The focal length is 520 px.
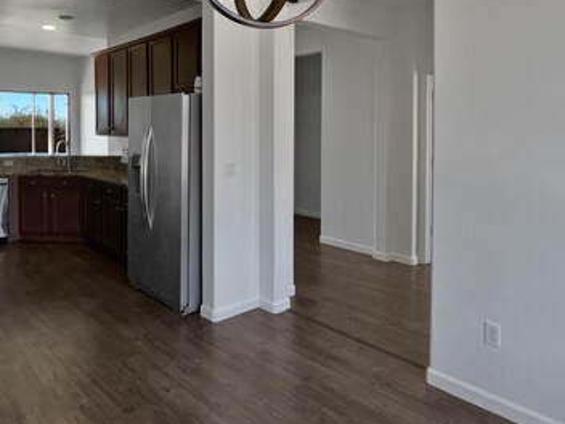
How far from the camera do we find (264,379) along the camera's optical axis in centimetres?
308

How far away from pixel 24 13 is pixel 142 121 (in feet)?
8.49

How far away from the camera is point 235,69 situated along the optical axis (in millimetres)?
3927

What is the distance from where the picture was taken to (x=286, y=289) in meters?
4.32

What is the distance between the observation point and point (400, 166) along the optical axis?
6.08 meters

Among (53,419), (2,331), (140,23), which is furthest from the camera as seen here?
(140,23)

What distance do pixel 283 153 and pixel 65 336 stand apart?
7.00 feet

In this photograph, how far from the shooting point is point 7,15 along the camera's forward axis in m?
5.66

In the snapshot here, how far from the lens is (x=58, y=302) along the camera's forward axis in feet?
14.1

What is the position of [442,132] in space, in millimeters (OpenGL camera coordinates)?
(868, 441, -2981)

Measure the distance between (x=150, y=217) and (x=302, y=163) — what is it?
5.35 metres

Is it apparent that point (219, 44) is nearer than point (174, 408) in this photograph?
No

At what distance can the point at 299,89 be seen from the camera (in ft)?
30.4

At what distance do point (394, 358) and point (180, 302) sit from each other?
1656 mm

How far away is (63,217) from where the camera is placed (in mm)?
6533

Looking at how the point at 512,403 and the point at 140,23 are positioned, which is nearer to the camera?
the point at 512,403

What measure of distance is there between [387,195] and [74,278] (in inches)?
142

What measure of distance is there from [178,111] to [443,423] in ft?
8.89

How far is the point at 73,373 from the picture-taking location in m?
3.03

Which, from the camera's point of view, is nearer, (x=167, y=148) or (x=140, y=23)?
(x=167, y=148)

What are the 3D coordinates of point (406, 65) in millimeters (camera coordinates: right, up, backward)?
(1338, 1618, -5886)

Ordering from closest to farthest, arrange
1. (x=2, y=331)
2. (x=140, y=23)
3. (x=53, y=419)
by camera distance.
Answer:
(x=53, y=419), (x=2, y=331), (x=140, y=23)

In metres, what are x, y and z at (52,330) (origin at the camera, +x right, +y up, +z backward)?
(-1.71, -0.87, -3.69)
